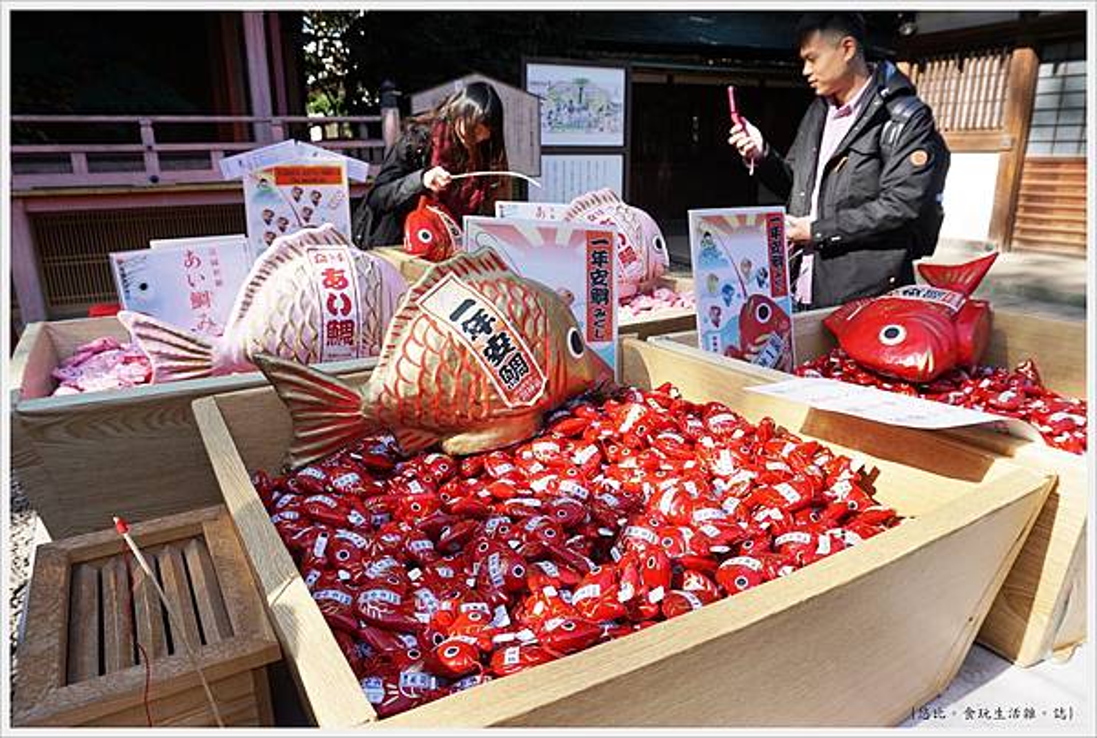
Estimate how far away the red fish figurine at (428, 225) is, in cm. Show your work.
Edges: (432, 197), (432, 262)
Real size ≈ 26.5 cm
Apparent size = 262 - 197 = 65 px
Focal length ≈ 700 px
Distance from the camera = focal length × real size / apparent size = 700 × 26.5 / 65 = 285.4 cm
